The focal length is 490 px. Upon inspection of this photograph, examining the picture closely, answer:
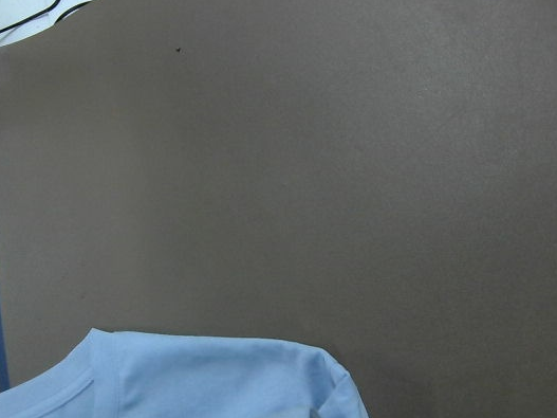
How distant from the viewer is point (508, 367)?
22.4cm

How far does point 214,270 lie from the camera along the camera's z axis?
284 mm

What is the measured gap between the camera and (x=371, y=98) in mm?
276

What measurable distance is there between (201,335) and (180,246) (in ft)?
0.182

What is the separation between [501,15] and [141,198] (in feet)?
0.764

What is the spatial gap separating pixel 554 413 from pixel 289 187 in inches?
6.54

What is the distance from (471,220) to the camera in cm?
24.4

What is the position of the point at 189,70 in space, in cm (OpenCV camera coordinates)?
(-5.9, -9.1, 32.2)

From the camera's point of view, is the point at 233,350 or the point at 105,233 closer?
the point at 233,350

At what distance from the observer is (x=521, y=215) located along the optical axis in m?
0.238

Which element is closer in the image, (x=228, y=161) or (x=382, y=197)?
(x=382, y=197)

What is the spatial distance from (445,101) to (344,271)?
105 millimetres

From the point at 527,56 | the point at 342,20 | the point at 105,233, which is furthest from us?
the point at 105,233

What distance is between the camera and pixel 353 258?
259mm

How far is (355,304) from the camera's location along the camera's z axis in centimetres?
25.3

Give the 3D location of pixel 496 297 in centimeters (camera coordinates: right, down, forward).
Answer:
(10.3, 4.2, 23.3)

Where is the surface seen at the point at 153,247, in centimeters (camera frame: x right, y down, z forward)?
(-7.8, 2.4, 30.2)

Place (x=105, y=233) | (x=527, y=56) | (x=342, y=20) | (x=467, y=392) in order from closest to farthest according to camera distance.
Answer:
(x=467, y=392), (x=527, y=56), (x=342, y=20), (x=105, y=233)

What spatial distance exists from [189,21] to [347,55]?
11.7 centimetres

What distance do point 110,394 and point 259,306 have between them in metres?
0.107

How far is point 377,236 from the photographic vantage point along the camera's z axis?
0.843 feet

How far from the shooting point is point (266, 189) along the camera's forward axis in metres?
0.284

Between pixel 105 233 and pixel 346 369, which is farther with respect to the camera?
pixel 105 233
